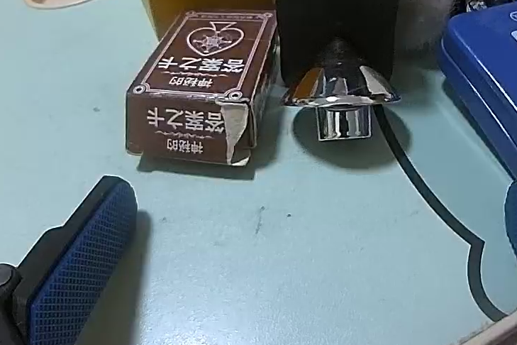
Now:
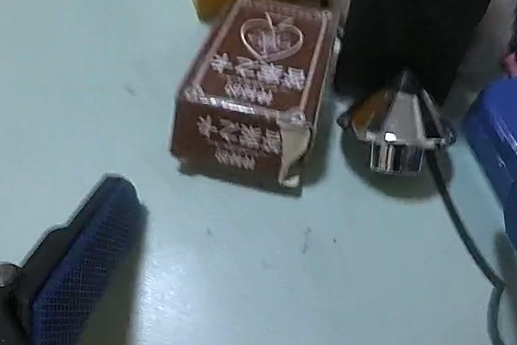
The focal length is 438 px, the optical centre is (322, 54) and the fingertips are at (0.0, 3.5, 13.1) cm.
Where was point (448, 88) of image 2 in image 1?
[391, 57]
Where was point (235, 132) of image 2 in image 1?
[180, 119]
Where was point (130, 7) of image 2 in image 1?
[98, 44]
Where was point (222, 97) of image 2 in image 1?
[166, 88]
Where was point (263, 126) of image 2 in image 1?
[205, 110]
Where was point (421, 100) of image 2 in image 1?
[360, 66]
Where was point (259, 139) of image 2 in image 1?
[203, 122]
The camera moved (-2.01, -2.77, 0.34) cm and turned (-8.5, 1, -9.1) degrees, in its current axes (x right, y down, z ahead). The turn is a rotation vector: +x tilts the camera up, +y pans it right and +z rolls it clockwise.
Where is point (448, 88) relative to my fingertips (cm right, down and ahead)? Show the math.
In image 1: (391, 57)
Lens distortion: small
Without the rotation = (391, 57) rotated by (8.5, -1, 9.1) degrees = (388, 2)
Shift in y = 2 - 88 = -86 px
Pixels from centre = 2 - 54 = -52 px
Depth = (focal length * move down - pixels from centre * move ahead) / shift = (438 * (-2.77) - (-52) * 0.34) / (-86) = (-1213.26 - (-17.68)) / (-86) = -1195.58 / (-86) = 13.9 cm
Right of the camera = (x - centre x) * depth / focal length = (448 - 322) * 13.9 / 438 = 4.0 cm
Down from the camera = (y - centre y) * depth / focal length = (88 - 54) * 13.9 / 438 = 1.1 cm
Offset = (right, down, depth) - fingertips = (4.0, 1.1, 13.9) - (0.0, 3.5, 13.1) = (4.0, -2.4, 0.8) cm
Between the fingers? no
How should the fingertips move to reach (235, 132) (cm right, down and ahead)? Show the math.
In image 1: (180, 119)
Lens distortion: small
Without the rotation = (180, 119) rotated by (8.5, -1, 9.1) degrees = (169, 30)
Shift in y = 30 - 132 = -102 px
Pixels from centre = 30 - 54 = -24 px
Depth = (focal length * move down - pixels from centre * move ahead) / shift = (438 * (-2.77) - (-24) * 0.34) / (-102) = (-1213.26 - (-8.16)) / (-102) = -1205.1 / (-102) = 11.8 cm
Right of the camera = (x - centre x) * depth / focal length = (235 - 322) * 11.8 / 438 = -2.3 cm
Down from the camera = (y - centre y) * depth / focal length = (132 - 54) * 11.8 / 438 = 2.1 cm
Offset = (right, down, depth) - fingertips = (-2.3, 2.1, 11.8) - (0.0, 3.5, 13.1) = (-2.3, -1.4, -1.3) cm
Between the fingers? maybe
